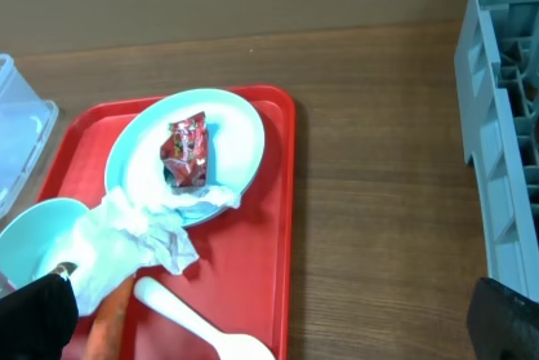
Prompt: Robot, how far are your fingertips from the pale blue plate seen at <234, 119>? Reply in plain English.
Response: 39.4 cm.

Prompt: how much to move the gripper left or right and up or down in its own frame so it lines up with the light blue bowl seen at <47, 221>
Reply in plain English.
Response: Aligning the claw with the light blue bowl seen at <47, 221> in the gripper's own frame takes 23.3 cm to the left and 18.3 cm down.

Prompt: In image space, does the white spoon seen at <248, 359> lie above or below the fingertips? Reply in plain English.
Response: The white spoon seen at <248, 359> appears below the fingertips in the photo.

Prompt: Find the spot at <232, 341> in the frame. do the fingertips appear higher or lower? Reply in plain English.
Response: In the frame, the fingertips appear higher than the spot at <232, 341>.

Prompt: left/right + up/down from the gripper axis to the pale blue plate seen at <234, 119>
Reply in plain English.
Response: The alignment correction needed for the pale blue plate seen at <234, 119> in the end effector's frame is 4.2 cm to the left and 10.3 cm down.

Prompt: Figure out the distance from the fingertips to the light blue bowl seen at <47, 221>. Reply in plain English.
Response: About 41.4 cm from the light blue bowl seen at <47, 221>.

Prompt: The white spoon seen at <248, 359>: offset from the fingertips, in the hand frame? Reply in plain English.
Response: 1.7 cm to the left, 21.8 cm down and 15.5 cm forward.

